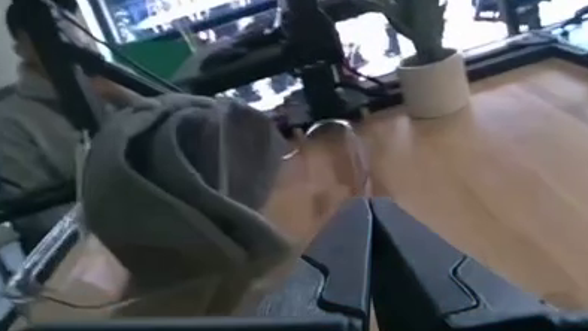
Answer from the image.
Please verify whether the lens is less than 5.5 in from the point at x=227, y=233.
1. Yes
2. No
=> 2.
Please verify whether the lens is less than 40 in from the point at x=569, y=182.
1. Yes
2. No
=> 1.
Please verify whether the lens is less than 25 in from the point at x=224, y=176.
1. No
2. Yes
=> 2.
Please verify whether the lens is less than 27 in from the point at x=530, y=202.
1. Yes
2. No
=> 1.
